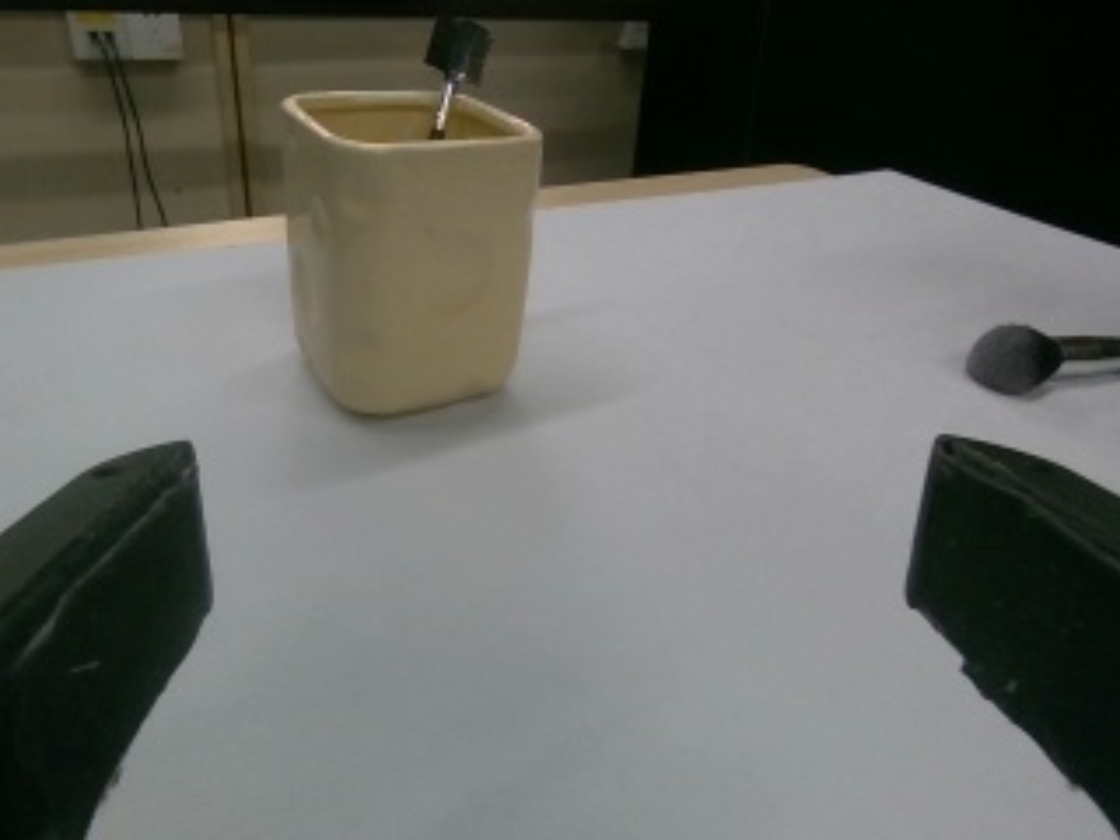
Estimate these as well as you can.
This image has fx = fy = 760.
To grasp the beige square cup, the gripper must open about 3.6 inches.
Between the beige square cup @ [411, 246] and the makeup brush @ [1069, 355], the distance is 12.9 inches.
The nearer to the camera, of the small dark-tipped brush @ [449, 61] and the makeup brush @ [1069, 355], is the small dark-tipped brush.
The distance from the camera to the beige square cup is 10.4 inches.
